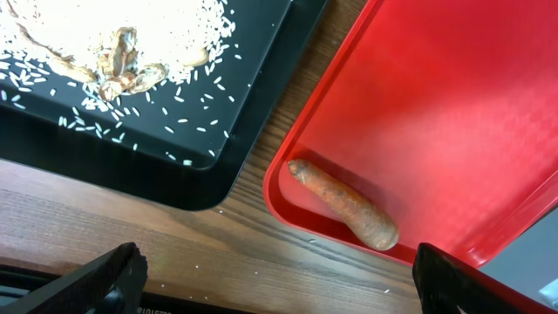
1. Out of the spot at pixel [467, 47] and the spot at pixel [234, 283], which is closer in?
spot at pixel [467, 47]
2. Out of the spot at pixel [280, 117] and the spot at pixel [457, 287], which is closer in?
spot at pixel [457, 287]
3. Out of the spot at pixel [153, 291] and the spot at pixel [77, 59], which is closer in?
spot at pixel [77, 59]
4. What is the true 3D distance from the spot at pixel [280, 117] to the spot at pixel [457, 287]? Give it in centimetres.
16.5
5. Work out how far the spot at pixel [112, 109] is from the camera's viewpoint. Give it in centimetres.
19.1
